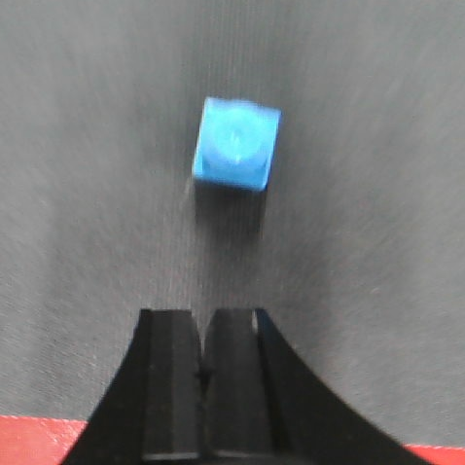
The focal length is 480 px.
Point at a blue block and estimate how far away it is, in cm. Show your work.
Pixel: (237, 131)
Endpoints: (199, 136), (272, 149)
Apparent span = √((272 − 199)² + (149 − 136)²) = 74 px
Actual span ≈ 2.8 cm
Distance = focal length × actual span ÷ apparent span = 480 × 2.8 ÷ 74 = 18.2 cm
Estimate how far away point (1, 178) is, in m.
0.24
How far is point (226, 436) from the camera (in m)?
0.08
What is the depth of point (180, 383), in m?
0.09
